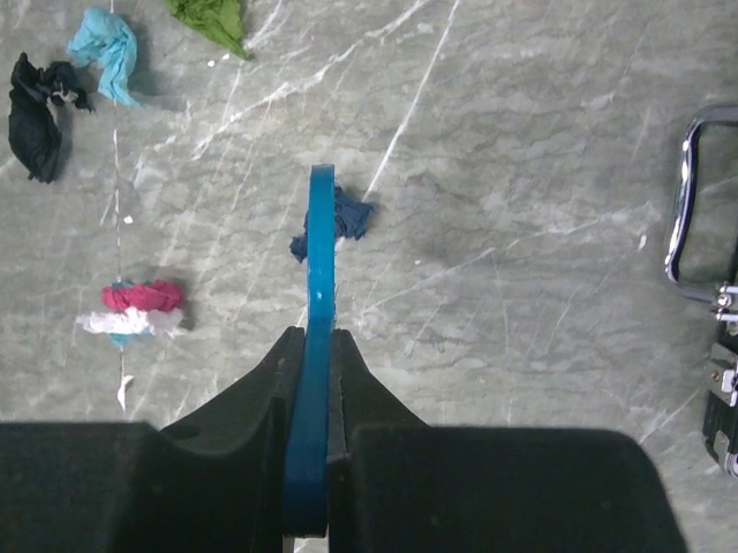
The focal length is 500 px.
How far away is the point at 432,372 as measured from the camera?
1.101 feet

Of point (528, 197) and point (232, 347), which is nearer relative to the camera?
point (528, 197)

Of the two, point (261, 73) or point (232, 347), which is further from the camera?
point (232, 347)

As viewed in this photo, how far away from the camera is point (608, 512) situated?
0.104 ft

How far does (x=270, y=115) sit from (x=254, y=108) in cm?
1.1

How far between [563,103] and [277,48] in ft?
0.556

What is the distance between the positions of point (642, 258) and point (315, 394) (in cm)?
26.2

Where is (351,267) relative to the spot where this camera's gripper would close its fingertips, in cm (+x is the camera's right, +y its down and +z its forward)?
(0.3, -2.4, 17.7)

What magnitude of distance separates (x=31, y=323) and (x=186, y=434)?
15.12 inches

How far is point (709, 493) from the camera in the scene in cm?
33.0

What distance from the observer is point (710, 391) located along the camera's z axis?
0.962 feet

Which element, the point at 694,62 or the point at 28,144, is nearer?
the point at 694,62

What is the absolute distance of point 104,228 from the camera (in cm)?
34.4

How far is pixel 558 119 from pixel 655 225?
0.271ft

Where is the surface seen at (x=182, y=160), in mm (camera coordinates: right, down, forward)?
(-124, -77, 324)

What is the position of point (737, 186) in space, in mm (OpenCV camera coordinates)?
(201, -50, 284)

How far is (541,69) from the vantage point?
283 millimetres

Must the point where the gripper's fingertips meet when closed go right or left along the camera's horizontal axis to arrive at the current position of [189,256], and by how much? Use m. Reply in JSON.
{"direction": "left", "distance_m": 0.110}

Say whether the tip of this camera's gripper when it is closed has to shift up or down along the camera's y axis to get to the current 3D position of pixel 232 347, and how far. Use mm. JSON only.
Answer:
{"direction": "down", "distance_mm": 33}

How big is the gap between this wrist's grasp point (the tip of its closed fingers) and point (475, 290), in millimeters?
189

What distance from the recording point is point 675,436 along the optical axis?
0.324m

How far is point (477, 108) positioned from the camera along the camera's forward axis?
11.50 inches

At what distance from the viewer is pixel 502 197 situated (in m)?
0.303

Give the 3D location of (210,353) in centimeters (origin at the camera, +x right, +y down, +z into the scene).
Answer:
(-11.5, 5.6, 35.6)

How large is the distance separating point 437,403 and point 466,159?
0.528ft
